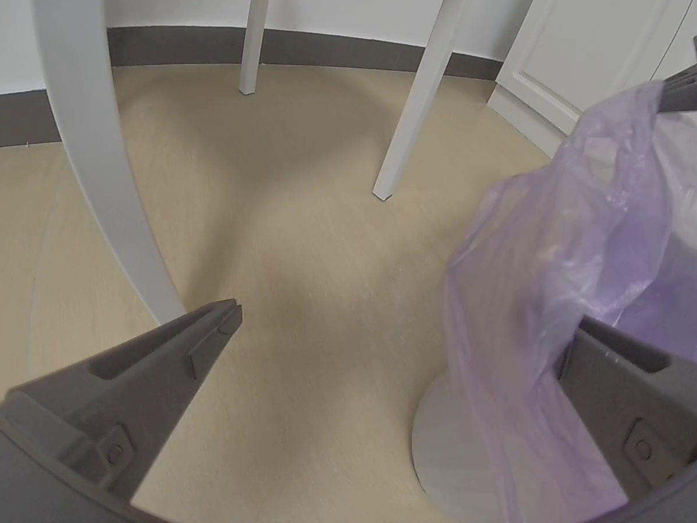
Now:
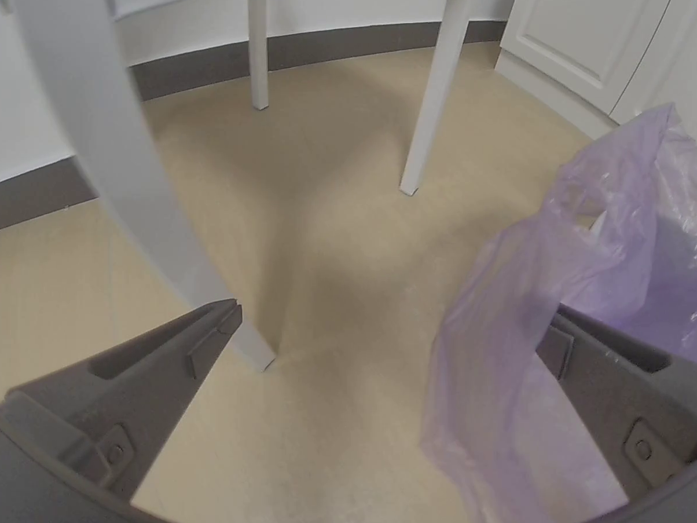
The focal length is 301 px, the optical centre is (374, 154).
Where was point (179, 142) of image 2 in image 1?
[155, 108]
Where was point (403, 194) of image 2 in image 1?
[375, 198]
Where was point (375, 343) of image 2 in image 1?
[318, 346]
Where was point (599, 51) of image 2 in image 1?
[592, 92]
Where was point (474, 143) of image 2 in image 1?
[457, 163]
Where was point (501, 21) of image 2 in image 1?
[499, 60]
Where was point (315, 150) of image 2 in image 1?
[292, 140]
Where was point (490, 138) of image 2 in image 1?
[473, 162]
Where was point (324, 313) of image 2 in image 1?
[266, 302]
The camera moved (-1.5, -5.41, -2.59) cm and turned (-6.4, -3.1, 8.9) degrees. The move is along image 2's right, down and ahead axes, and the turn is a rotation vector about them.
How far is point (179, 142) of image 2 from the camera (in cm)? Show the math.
In image 1: (155, 108)
Lens distortion: too large to triangulate
Depth by eye ≈ 51.6 cm
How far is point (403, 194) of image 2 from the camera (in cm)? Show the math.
In image 1: (375, 198)
Lens distortion: small
Without the rotation = (375, 198) rotated by (6.4, 3.1, -8.9) degrees = (395, 162)
Shift in y = 162 − 194 = -32 px
Pixels from centre = 162 − 154 = 8 px
Depth = (focal length × move down − pixels from centre × move ahead) / shift = (301 × (-5.41) − 8 × (-2.59)) / (-32) = (-1628.41 − (-20.72)) / (-32) = -1607.69 / (-32) = 50.2 cm
